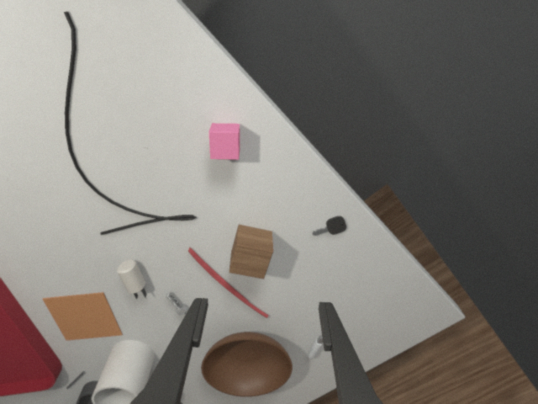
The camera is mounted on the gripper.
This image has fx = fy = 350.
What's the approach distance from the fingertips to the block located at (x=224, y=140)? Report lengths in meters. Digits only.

0.248

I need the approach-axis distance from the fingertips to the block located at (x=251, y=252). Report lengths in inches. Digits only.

9.1

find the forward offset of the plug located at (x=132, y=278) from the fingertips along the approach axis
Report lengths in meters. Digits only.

0.246

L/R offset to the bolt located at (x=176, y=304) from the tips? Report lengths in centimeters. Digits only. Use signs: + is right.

-13.5

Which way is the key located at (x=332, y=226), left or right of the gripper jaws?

right

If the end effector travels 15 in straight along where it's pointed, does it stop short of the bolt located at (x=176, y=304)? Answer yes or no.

no

